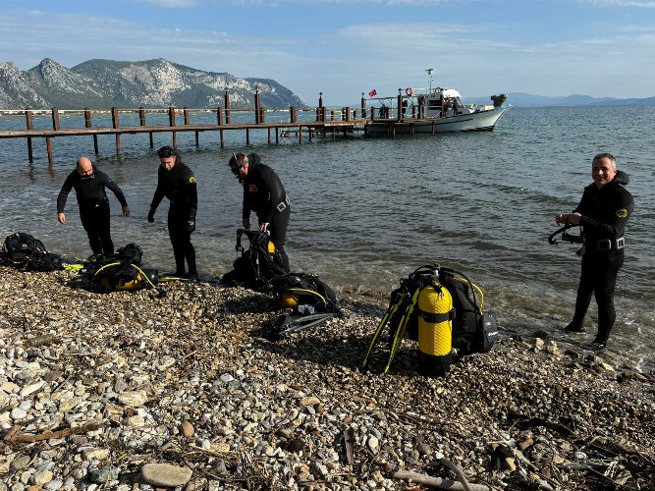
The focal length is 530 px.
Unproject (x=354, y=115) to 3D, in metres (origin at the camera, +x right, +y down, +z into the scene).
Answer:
(2.37, -11.67, 47.21)

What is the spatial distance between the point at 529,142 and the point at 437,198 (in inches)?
1066

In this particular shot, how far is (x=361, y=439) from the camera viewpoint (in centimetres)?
377

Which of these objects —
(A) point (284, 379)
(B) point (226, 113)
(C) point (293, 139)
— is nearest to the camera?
(A) point (284, 379)

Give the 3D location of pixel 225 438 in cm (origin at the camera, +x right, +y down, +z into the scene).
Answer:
(-72, 135, 369)

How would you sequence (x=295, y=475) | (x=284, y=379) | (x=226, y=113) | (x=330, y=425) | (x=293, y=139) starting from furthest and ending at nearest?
(x=293, y=139) → (x=226, y=113) → (x=284, y=379) → (x=330, y=425) → (x=295, y=475)

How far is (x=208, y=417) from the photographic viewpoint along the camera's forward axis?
3.95 m

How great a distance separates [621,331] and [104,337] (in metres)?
6.33

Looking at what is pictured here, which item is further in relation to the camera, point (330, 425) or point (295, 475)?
point (330, 425)

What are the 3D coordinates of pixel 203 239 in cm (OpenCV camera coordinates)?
(-283, -15, 1202)

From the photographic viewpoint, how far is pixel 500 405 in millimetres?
4547

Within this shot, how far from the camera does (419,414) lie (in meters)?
4.28

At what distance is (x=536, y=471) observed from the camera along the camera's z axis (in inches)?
141

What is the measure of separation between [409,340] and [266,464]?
2579mm

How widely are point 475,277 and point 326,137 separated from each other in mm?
41054

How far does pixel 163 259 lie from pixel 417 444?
24.9 feet

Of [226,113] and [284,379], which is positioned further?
[226,113]

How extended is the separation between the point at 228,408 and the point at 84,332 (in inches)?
91.1

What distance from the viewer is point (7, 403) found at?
153 inches

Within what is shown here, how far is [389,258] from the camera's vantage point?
1044cm

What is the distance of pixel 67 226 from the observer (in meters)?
13.2

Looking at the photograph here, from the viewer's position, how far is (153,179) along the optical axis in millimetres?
22143
